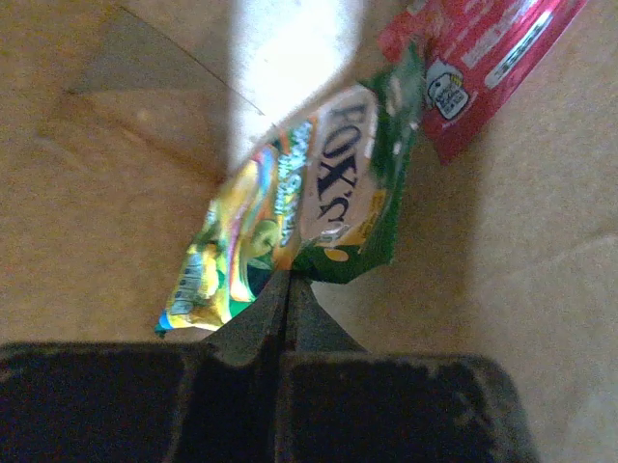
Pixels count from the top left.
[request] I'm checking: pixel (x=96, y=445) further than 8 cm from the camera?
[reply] no
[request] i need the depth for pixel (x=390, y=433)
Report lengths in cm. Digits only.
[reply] 3.2
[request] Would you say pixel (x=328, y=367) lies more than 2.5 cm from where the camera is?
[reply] yes
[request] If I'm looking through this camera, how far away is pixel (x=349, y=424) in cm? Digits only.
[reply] 3.2
